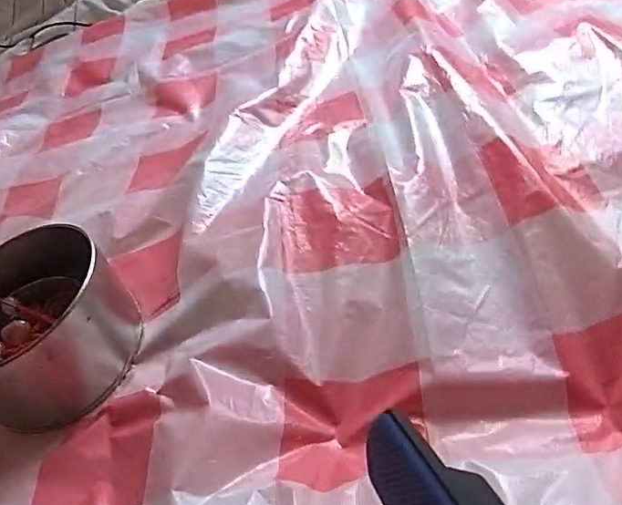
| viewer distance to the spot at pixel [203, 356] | 22.5 centimeters. |
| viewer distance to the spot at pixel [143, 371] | 24.1 centimeters. |
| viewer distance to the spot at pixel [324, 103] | 36.4 centimeters. |
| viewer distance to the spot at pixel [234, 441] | 19.6 centimeters. |
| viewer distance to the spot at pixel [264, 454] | 19.4 centimeters. |
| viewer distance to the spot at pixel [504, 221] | 24.7 centimeters. |
